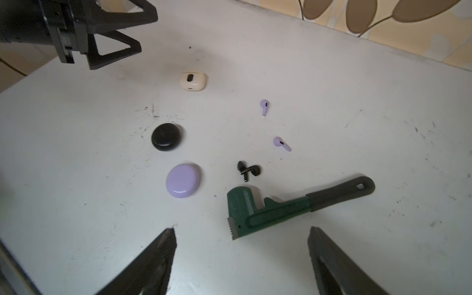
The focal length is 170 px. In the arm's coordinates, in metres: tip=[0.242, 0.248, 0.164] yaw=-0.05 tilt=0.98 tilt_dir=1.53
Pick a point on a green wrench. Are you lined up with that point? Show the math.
Green wrench: at (275, 212)
Where the gripper would land if lowered vertically: (241, 241)
Error right in the image: about 0.049 m
Error up in the image: about 0.034 m
Image right, in the arm's axes = (cos(yaw), sin(yaw)) = (cos(-0.05), sin(-0.05)) = (0.999, -0.050)
Image up, in the arm's axes = (-sin(yaw), cos(yaw)) = (0.050, 0.999)
Move = error right * image right + error up * image up = 0.049 * (0.999, -0.050) + 0.034 * (0.050, 0.999) = (0.051, 0.032) m
Goal = tip + move = (0.242, 0.248) + (0.051, 0.032) = (0.293, 0.280) m
Length of the move = sqrt(0.051^2 + 0.032^2) = 0.060 m
Lined up (within 0.02 m)? 0.060 >= 0.02, so no
